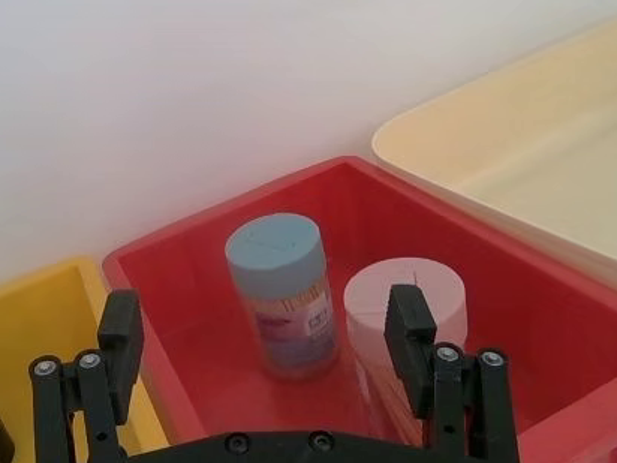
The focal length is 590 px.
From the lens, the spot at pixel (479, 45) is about 51.3 cm away.
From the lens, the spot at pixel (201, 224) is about 36.9 cm away.
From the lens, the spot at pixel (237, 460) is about 10.9 cm away.
